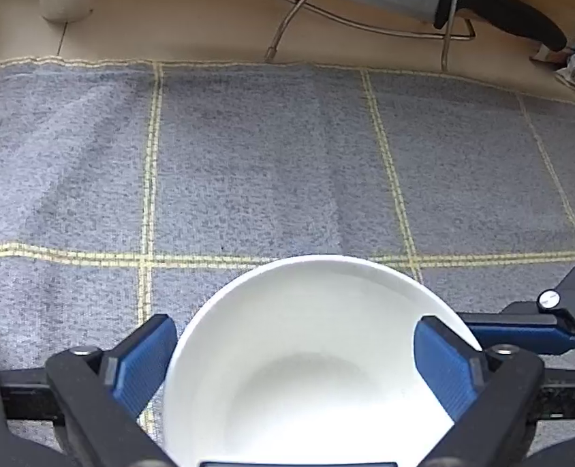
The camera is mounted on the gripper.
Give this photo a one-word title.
Bowl

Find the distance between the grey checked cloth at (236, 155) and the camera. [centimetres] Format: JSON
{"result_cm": 30.6}

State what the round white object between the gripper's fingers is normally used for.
Holding food or drink

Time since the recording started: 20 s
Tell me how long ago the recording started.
20 seconds ago

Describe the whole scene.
A white bowl or cup sits between the blue-padded fingers of a black gripper. Beneath it is a grey cloth with pale yellow lines forming large squares. Along the top edge are a tan surface, some bent metal wire and part of a black object.

